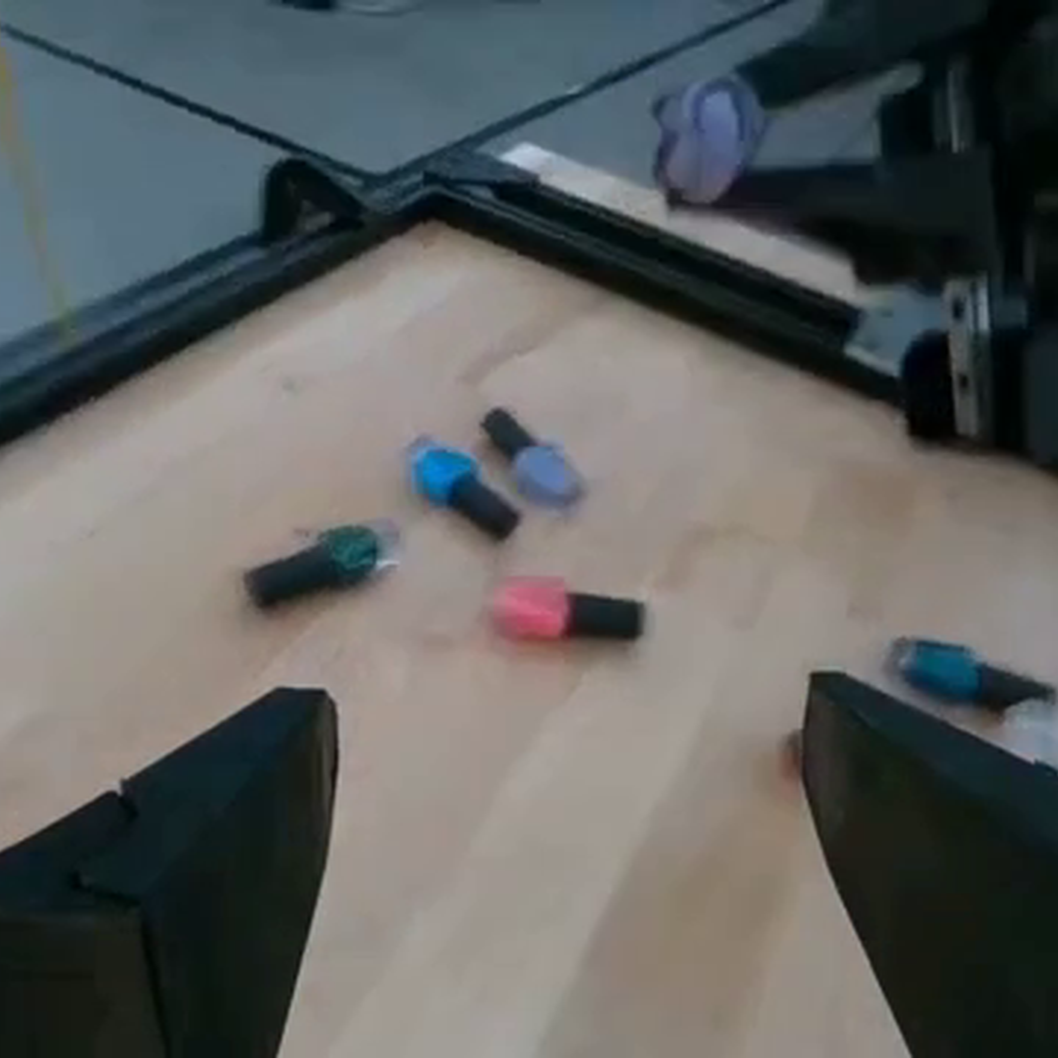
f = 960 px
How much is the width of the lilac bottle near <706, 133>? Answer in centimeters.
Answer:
2.5
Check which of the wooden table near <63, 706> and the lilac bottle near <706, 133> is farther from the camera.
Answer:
wooden table
